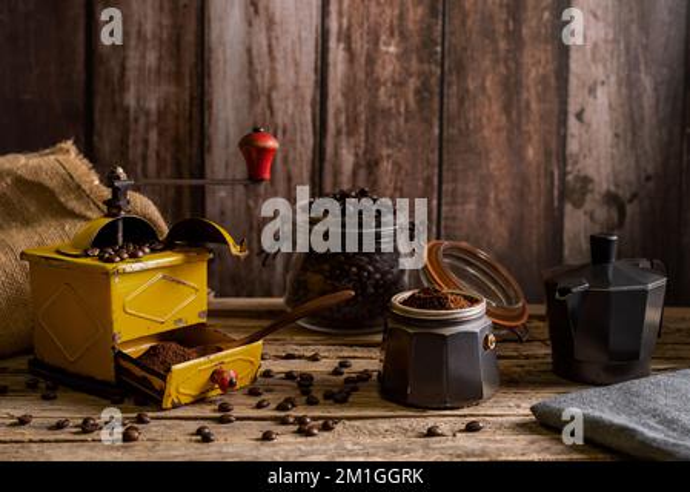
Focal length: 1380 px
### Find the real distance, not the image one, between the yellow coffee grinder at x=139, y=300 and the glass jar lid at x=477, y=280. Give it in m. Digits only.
0.3

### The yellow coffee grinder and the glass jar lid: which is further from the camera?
glass jar lid

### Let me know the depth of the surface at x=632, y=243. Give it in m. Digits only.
1.4

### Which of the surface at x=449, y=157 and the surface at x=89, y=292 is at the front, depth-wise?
surface at x=89, y=292

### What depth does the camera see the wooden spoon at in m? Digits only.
1.1

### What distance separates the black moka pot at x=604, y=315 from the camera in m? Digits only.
1.1

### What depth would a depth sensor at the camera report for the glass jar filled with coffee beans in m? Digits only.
1.2

